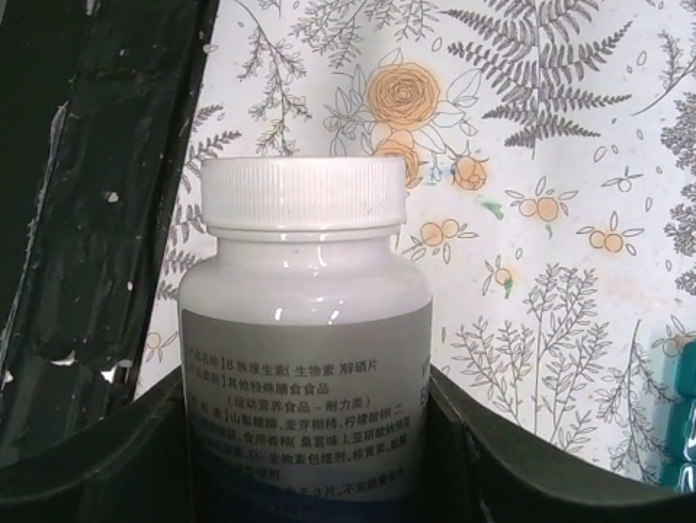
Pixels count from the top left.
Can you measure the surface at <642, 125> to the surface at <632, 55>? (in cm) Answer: 4.0 cm
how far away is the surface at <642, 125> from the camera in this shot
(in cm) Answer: 31.2 cm
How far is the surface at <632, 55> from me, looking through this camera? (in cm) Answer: 32.1 cm
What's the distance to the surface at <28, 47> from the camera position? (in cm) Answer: 33.6 cm
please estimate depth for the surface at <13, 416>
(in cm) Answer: 28.7 cm
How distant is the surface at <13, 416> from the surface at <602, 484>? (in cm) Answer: 30.6 cm
